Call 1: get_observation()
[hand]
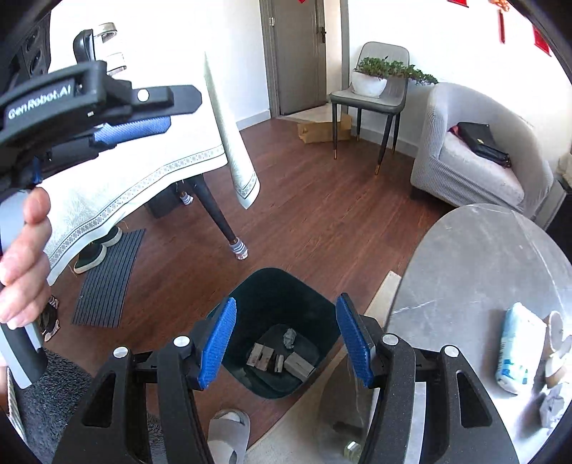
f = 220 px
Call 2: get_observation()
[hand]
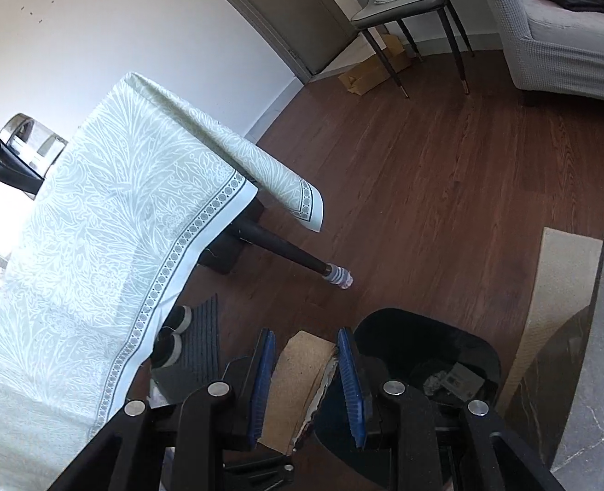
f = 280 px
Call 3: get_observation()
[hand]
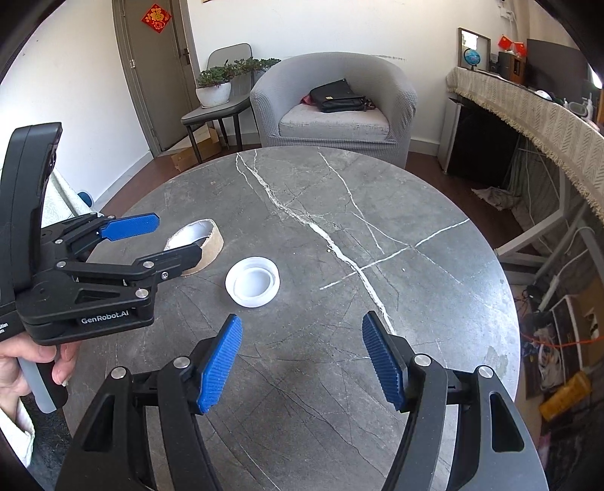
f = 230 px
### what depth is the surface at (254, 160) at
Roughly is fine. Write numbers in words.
three hundred eighteen millimetres

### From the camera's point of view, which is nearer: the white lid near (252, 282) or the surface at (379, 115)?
the white lid near (252, 282)

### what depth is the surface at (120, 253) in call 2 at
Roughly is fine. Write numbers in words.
three hundred fifty-three millimetres

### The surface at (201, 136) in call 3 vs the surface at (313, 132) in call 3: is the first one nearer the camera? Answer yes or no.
no

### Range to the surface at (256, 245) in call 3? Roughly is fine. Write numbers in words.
two hundred four millimetres

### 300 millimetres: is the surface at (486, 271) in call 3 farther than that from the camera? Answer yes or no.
no

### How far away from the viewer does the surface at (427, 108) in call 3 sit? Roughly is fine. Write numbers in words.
one thousand one hundred thirteen millimetres

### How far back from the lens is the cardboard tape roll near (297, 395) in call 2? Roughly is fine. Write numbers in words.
one hundred one millimetres

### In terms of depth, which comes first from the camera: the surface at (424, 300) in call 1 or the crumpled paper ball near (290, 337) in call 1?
the surface at (424, 300) in call 1

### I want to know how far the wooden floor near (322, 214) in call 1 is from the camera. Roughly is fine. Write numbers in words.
nine hundred eighty-two millimetres

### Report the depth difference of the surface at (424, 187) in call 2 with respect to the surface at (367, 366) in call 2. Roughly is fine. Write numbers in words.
seven hundred eight millimetres

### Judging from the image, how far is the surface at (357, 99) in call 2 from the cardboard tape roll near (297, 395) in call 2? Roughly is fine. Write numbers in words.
one thousand five hundred thirty-six millimetres

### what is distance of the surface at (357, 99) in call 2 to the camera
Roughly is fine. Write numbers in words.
one thousand three hundred forty-nine millimetres

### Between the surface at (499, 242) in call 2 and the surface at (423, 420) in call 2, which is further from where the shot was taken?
the surface at (499, 242) in call 2

